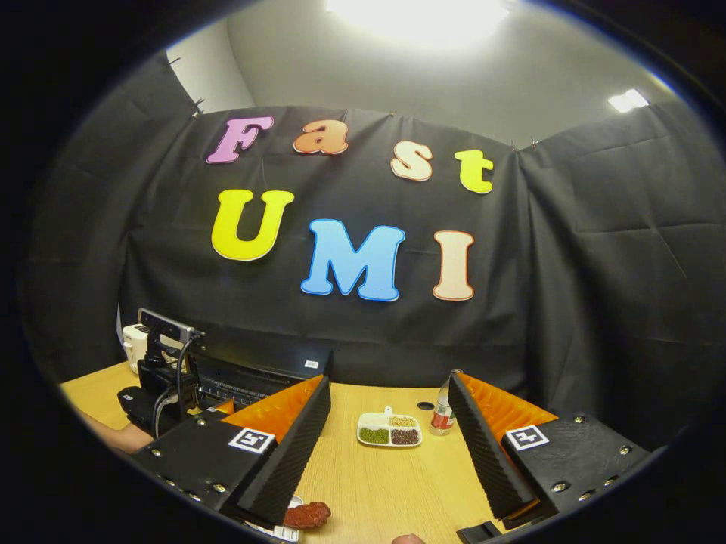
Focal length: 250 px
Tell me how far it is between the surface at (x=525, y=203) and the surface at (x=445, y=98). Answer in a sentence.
The surface at (x=445, y=98) lies at a distance from the surface at (x=525, y=203) of about 93.8 cm.
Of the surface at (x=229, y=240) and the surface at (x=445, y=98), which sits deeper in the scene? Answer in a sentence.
Ranking the surface at (x=229, y=240) and the surface at (x=445, y=98) by depth, the farther comes out as the surface at (x=445, y=98).
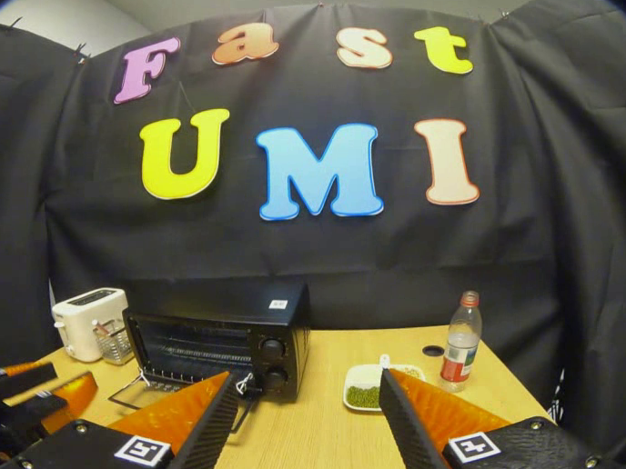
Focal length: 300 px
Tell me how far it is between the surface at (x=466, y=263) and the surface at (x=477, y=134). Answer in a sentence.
The surface at (x=477, y=134) lies at a distance from the surface at (x=466, y=263) of about 43.9 cm.
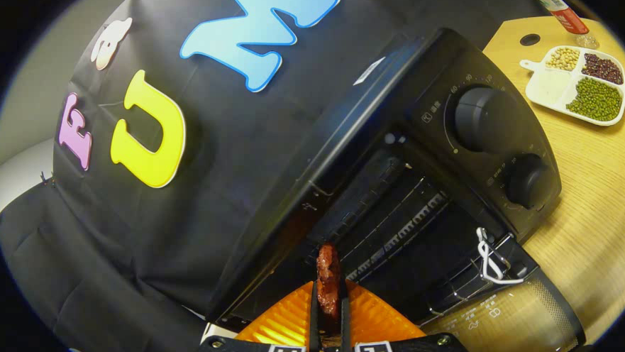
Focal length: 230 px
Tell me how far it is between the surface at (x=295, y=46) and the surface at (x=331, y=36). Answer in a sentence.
The surface at (x=331, y=36) lies at a distance from the surface at (x=295, y=46) of about 8.0 cm.
